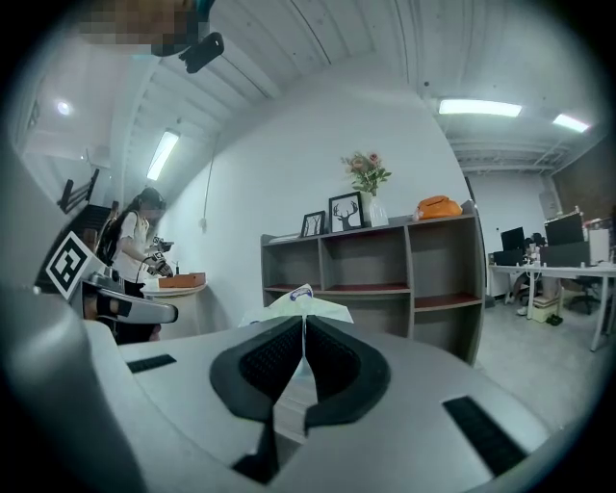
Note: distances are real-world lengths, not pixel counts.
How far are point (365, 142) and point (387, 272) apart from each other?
664 mm

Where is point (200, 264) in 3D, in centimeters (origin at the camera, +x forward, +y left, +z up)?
(136.3, 116.0, -21.5)

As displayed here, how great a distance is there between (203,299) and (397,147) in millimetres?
1991

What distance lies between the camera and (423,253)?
0.483 metres

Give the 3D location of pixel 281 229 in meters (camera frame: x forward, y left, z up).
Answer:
(0.841, 0.154, 0.087)

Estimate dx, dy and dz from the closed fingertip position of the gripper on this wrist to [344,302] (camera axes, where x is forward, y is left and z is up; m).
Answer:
(0.508, -0.169, -0.208)

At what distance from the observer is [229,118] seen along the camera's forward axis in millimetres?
1473

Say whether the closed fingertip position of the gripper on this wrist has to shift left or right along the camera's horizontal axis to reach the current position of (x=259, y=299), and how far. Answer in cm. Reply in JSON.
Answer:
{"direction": "left", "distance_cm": 30.7}

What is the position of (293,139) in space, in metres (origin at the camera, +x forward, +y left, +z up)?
(0.891, 0.104, 0.742)

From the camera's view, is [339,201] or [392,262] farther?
[339,201]

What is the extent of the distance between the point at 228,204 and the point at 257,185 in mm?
383

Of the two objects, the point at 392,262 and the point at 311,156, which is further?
the point at 311,156

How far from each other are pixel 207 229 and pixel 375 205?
1.551m

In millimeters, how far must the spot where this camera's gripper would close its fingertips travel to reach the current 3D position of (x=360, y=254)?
554

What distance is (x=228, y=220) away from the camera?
45.06 inches

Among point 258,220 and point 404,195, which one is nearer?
point 404,195

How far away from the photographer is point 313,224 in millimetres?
702

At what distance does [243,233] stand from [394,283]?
3.258 ft

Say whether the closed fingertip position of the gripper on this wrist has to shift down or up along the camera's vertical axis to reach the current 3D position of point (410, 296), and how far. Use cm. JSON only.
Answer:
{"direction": "down", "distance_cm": 11.4}

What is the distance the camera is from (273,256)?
2.551 ft

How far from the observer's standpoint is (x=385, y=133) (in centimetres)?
59.5

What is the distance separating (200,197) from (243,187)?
960mm

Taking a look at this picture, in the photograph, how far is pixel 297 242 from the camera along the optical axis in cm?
63.3

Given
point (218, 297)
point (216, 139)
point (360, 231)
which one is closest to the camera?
point (360, 231)

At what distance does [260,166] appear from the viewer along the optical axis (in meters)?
1.022

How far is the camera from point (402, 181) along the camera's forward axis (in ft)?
1.791

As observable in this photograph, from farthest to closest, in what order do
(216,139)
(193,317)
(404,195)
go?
(216,139)
(193,317)
(404,195)
